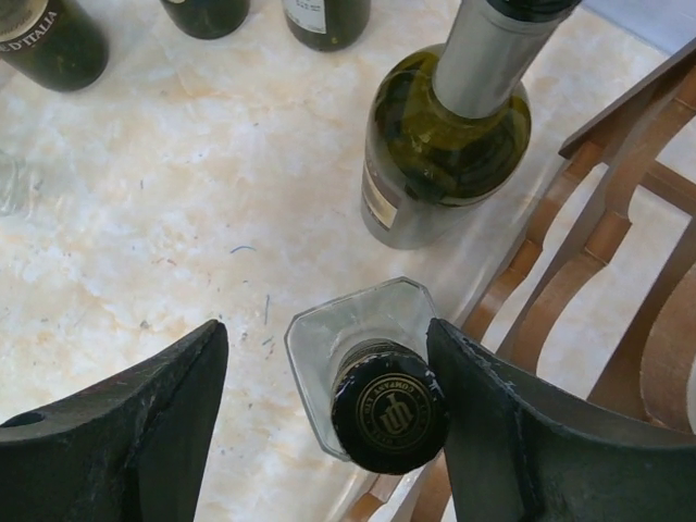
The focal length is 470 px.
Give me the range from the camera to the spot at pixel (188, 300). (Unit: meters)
around 0.39 m

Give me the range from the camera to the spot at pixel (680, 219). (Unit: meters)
around 0.40 m

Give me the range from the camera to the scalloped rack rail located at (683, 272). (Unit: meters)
around 0.15 m

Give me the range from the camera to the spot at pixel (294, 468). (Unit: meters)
around 0.38 m

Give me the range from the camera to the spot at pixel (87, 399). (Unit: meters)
around 0.08 m

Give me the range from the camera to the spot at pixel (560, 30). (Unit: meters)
around 0.41 m

